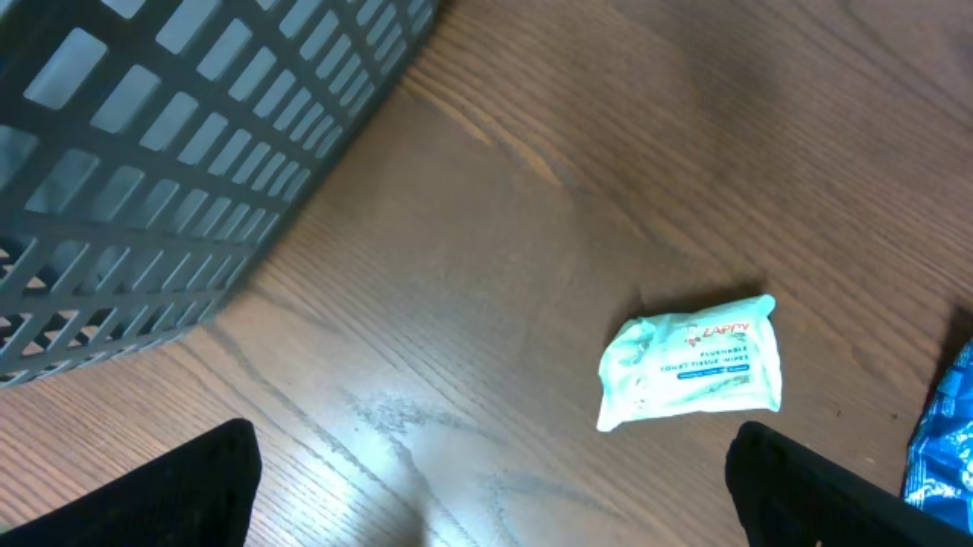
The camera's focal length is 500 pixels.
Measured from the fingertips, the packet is 27.9 cm away.
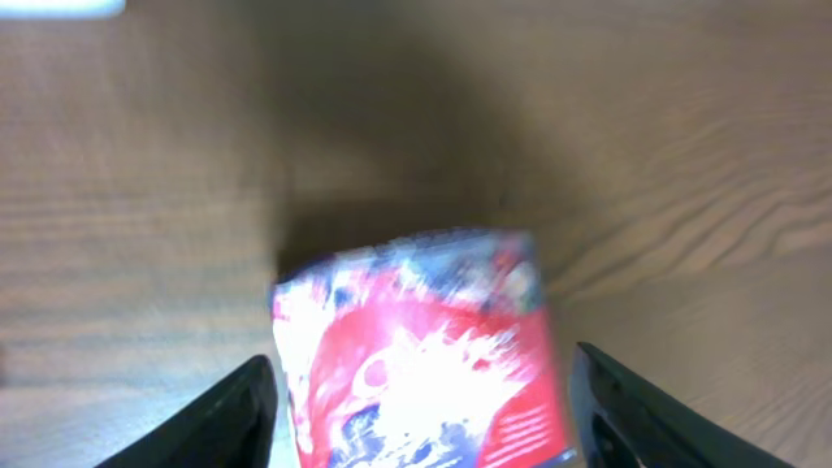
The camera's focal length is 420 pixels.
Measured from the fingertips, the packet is 7.7 cm away.
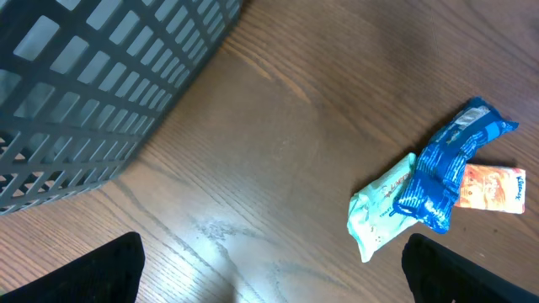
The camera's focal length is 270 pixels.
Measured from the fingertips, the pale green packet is 26.7 cm away.
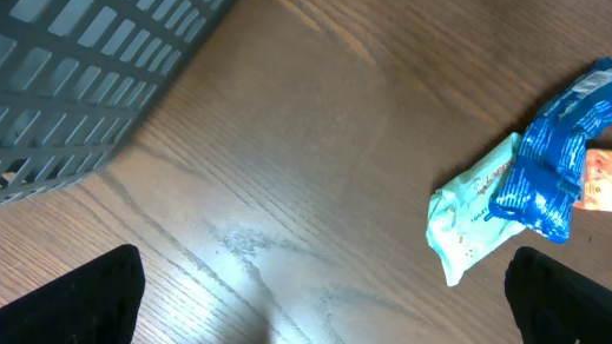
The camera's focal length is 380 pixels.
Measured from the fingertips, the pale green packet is 26.8 cm away.
